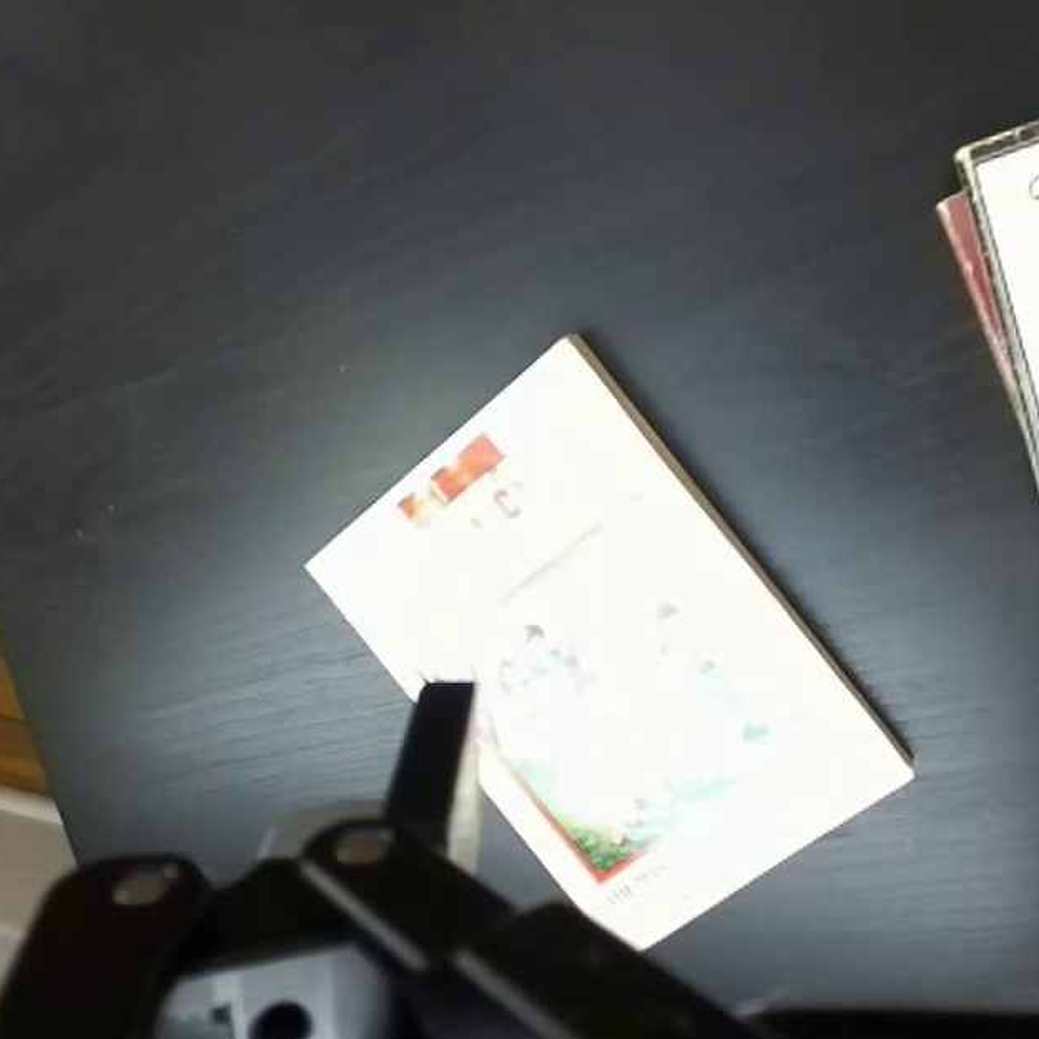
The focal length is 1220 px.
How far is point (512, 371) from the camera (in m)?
0.437
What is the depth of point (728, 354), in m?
0.419
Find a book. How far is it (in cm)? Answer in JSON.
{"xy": [544, 576], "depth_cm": 44.1}
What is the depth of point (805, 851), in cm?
45.3
